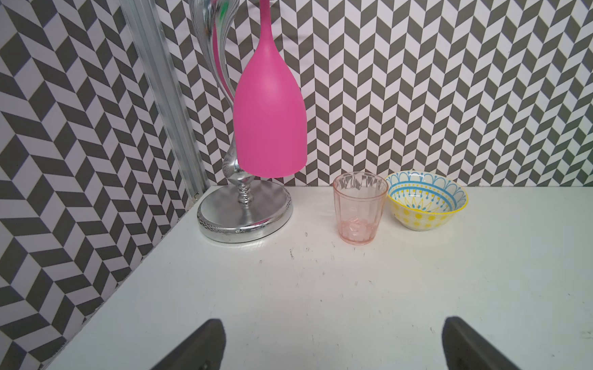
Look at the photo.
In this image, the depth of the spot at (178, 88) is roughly 17.4 inches.
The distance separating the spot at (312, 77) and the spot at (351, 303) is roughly 13.2 inches.
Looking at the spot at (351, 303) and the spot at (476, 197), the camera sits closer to the spot at (351, 303).
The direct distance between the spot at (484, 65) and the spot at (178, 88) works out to 21.2 inches.
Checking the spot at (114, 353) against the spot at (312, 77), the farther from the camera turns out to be the spot at (312, 77).
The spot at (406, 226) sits 13.4 inches from the camera.
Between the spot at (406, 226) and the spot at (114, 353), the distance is 14.6 inches.
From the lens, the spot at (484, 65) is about 14.2 inches away.
